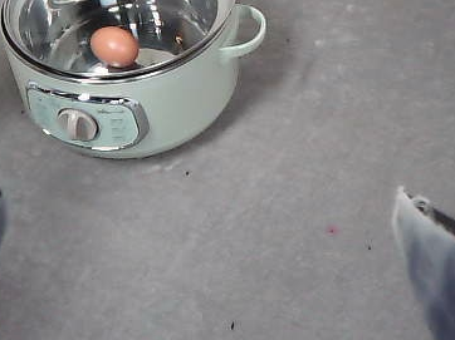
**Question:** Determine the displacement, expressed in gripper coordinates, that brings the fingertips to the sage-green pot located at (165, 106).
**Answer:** 1.7 in to the left / 5.1 in down / 15.0 in forward

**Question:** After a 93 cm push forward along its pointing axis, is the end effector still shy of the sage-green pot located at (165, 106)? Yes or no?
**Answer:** no

